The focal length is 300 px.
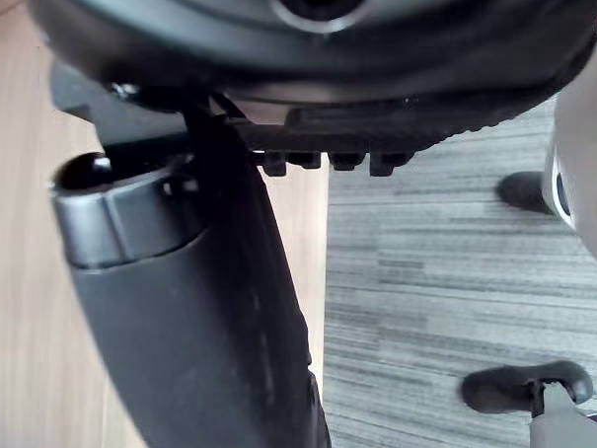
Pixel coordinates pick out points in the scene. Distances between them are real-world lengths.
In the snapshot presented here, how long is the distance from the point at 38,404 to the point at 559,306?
72.5cm

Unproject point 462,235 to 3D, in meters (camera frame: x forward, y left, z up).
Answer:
(0.549, -0.301, -0.021)

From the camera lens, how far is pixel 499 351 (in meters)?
0.509

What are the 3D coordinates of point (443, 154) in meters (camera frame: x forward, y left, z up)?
(0.572, -0.277, 0.133)

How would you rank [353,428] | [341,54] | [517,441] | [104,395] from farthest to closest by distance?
1. [353,428]
2. [517,441]
3. [104,395]
4. [341,54]

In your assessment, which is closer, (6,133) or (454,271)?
(6,133)

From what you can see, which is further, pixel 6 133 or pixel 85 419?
pixel 6 133

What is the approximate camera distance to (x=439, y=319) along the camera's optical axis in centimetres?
55.4

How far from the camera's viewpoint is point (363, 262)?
622 mm

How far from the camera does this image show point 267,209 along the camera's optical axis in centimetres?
7.2

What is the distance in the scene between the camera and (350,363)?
620 mm

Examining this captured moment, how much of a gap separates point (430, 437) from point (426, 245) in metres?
0.354

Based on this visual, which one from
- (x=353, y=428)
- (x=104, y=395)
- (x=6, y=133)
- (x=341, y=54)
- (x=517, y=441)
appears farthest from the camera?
(x=353, y=428)

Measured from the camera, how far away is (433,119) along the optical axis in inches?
2.43

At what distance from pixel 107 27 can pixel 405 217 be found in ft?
1.976

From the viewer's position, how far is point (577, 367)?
45.6 centimetres

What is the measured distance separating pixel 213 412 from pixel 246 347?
0.052ft

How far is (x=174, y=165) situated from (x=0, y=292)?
1.547ft

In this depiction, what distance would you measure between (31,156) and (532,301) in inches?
29.53

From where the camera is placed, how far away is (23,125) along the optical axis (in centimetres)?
35.5

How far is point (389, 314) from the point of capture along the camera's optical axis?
0.593 metres

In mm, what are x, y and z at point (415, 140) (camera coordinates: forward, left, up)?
(74, -29, 21)

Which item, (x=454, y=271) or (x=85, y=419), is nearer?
(x=85, y=419)
